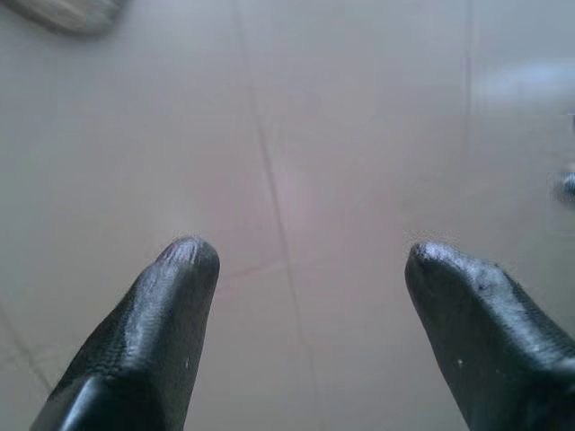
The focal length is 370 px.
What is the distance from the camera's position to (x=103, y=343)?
6.0 centimetres

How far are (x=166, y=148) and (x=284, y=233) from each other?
0.408 ft

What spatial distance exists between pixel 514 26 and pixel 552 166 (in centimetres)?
18.4

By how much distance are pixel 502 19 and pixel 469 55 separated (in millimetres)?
43

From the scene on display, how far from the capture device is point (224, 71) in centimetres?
26.0

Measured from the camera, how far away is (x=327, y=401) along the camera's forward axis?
1.443 feet

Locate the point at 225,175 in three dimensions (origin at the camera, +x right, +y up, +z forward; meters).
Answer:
(-0.051, 0.031, 0.290)

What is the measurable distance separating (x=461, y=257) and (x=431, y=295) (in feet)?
0.040

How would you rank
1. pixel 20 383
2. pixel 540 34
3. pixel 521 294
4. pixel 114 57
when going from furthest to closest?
1. pixel 540 34
2. pixel 20 383
3. pixel 114 57
4. pixel 521 294

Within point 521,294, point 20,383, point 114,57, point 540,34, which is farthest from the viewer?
point 540,34

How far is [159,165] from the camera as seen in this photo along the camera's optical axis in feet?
0.878

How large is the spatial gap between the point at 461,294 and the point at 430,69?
0.298 metres

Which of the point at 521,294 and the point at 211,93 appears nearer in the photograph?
the point at 521,294

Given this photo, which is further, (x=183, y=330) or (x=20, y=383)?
(x=20, y=383)

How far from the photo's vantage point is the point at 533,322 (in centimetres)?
6.2

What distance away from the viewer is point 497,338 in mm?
64

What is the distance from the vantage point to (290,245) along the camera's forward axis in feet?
1.108

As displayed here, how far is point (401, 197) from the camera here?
1.196 ft

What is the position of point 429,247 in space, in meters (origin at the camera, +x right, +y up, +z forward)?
(0.036, -0.008, 0.094)

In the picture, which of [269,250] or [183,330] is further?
[269,250]

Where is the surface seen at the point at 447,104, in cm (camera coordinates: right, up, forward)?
(14.8, 10.4, 34.3)

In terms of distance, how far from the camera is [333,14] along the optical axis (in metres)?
0.272
